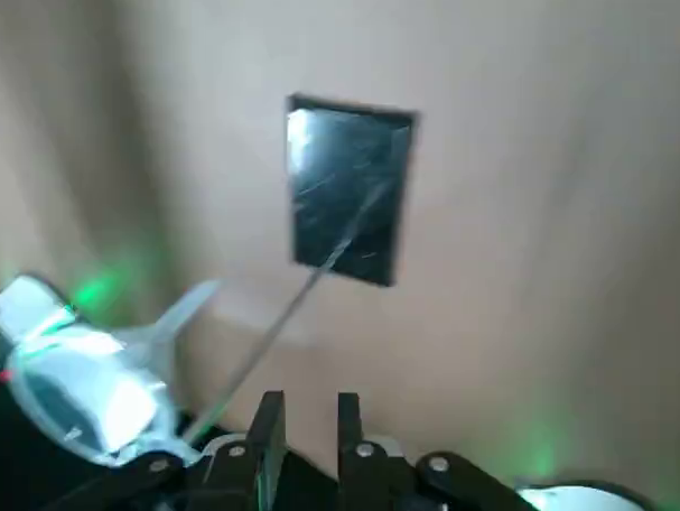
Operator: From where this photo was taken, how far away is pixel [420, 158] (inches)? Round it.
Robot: Depth: 17 inches.
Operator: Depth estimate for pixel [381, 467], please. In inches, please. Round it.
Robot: Roughly 4 inches.
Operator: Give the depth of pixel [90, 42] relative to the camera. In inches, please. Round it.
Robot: 20 inches.
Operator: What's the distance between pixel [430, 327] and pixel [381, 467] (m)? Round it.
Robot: approx 0.45 meters
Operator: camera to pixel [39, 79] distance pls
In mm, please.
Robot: Approximately 567 millimeters.
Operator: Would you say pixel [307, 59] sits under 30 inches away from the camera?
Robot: Yep.
